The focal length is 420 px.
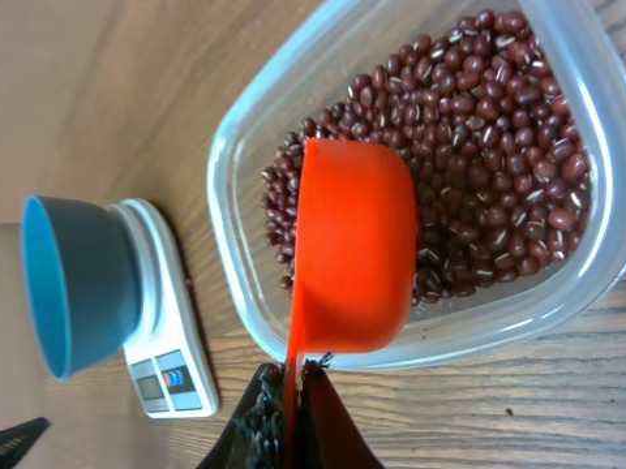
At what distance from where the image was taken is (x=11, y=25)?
43.6 centimetres

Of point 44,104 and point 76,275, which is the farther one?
point 44,104

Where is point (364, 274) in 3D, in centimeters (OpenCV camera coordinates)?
(1.3, 1.0, 10.5)

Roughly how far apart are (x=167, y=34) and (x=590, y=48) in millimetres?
361

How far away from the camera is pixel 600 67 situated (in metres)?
0.102

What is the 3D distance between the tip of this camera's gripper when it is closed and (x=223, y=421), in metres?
0.308

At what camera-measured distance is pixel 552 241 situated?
0.129 meters

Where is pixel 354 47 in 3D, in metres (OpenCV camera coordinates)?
(0.015, -0.067, 0.151)

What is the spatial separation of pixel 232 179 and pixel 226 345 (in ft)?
0.631

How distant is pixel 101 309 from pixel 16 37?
34.1 centimetres

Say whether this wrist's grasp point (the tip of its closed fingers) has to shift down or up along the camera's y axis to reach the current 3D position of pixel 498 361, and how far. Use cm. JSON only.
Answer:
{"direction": "down", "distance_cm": 2.1}

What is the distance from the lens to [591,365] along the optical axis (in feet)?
0.523

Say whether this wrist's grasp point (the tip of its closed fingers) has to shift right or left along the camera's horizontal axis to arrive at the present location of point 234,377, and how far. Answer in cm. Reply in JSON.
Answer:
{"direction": "left", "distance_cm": 6.2}

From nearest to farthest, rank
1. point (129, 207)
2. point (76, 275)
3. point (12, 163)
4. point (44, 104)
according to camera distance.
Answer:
point (76, 275) < point (129, 207) < point (44, 104) < point (12, 163)

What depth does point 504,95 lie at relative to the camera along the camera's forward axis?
13.7cm

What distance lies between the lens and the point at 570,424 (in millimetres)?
166

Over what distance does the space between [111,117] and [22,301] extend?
720mm

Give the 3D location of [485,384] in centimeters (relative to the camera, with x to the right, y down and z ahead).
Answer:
(7.7, 6.7, 19.0)

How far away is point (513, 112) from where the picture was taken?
13.5cm

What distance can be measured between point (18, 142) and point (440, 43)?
2.336 ft

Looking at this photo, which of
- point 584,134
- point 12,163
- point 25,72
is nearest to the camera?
point 584,134

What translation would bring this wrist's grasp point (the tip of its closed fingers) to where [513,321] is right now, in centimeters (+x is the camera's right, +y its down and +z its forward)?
(5.4, -1.2, 1.5)

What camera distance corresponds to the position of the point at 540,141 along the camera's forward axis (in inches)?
5.14

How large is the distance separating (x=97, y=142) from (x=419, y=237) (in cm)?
50.9

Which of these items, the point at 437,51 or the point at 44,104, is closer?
the point at 437,51

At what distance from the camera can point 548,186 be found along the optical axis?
13.0 cm

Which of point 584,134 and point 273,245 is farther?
point 273,245
